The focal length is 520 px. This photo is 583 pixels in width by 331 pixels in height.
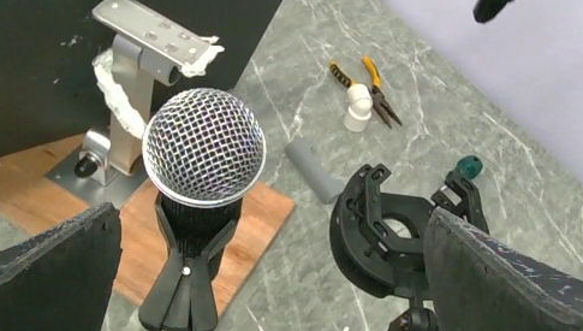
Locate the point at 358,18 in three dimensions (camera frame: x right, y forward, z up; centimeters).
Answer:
(13.2, 101.1, 28.8)

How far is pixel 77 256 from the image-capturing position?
0.119 meters

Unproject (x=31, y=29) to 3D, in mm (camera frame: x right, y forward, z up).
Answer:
(-225, 446, 118)

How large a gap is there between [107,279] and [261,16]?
1.721 ft

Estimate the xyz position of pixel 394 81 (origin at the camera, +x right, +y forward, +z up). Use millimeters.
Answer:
(182, 911, 148)

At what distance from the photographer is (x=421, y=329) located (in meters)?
0.316

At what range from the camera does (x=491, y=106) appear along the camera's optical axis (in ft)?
3.050

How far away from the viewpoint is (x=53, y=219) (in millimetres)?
590

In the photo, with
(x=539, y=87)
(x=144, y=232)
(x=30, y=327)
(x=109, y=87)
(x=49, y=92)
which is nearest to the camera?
(x=30, y=327)

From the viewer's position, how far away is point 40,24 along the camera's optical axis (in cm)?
44.6

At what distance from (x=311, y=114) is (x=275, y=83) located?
8.3 cm

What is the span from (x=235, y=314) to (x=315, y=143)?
0.294 m

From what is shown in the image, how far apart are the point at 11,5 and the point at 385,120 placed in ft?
1.880

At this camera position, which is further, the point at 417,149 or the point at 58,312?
the point at 417,149

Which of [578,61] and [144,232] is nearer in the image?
[144,232]

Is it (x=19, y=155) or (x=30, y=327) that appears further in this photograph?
(x=19, y=155)

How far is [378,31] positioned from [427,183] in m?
0.365

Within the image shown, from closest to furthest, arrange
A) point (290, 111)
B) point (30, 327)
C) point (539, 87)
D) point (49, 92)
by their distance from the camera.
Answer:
1. point (30, 327)
2. point (49, 92)
3. point (290, 111)
4. point (539, 87)

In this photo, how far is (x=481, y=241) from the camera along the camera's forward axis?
11.4 centimetres

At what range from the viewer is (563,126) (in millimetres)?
887

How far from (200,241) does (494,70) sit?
33.10 inches

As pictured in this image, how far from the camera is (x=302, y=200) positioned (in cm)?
70.2

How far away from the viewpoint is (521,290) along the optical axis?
88 mm
